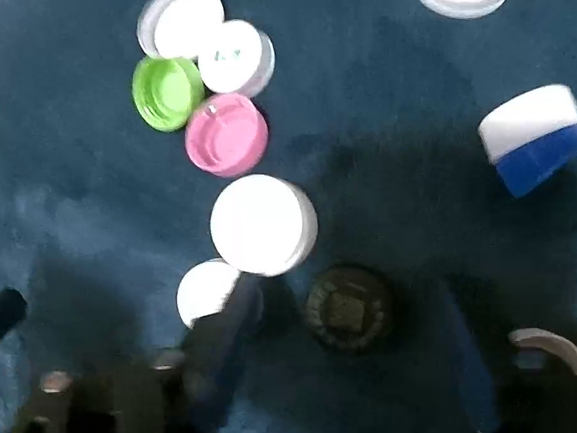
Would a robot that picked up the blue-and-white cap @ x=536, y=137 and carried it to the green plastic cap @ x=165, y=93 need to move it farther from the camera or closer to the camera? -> Farther.
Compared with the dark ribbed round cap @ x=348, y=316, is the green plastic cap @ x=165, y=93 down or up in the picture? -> Up.
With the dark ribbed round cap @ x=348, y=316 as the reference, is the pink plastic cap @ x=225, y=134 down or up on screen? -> Up.
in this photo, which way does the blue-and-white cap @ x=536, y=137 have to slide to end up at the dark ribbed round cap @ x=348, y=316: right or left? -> Left.
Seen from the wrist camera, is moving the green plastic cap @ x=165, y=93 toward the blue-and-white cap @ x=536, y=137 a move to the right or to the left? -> Right.
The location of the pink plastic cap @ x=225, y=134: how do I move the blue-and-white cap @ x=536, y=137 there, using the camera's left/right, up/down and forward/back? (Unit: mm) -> 92 millimetres left, then 6 millimetres up, then 38 millimetres forward.
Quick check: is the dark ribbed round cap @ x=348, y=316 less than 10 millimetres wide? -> No.
